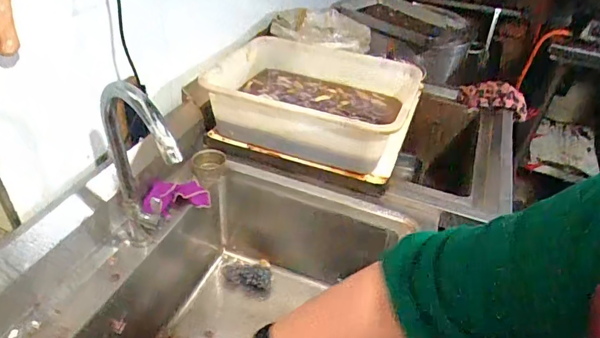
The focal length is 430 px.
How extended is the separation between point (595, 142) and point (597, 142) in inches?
0.91

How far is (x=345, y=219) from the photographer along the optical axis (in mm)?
924

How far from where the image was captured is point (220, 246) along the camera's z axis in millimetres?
1093

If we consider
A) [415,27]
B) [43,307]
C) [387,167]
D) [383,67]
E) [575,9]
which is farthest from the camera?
[575,9]

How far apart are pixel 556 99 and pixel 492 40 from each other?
40.8 cm

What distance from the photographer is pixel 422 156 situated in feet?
4.32

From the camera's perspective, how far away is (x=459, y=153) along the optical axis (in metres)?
1.32

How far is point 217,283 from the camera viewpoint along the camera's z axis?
101.1 cm

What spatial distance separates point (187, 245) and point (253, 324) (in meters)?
0.26

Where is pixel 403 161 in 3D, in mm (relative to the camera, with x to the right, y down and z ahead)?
(308, -24, 1297)

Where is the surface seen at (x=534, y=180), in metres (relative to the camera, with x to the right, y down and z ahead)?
(1.117, 0.056, 2.072)

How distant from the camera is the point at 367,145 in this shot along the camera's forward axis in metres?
0.83

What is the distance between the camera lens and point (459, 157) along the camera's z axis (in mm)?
1337

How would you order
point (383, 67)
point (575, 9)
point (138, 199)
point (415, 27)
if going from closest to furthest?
point (138, 199)
point (383, 67)
point (415, 27)
point (575, 9)

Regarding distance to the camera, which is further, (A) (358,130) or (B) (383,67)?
(B) (383,67)

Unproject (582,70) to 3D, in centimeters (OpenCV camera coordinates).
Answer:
(130.3, -45.6, 200.7)

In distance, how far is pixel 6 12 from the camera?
1.754 ft

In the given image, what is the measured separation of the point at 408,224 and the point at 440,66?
1043 millimetres

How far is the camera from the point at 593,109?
210.8 cm

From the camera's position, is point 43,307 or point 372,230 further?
point 372,230

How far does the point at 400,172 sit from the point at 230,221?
0.55m

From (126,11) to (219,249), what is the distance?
1.00 m

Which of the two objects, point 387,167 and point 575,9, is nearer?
point 387,167
